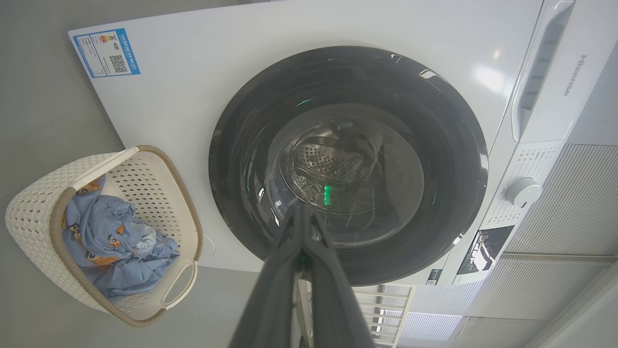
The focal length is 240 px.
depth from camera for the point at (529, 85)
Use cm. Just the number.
31.6
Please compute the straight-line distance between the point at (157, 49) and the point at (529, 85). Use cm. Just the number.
52.4
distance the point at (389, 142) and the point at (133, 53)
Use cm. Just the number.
42.3
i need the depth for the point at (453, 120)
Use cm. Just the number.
32.7
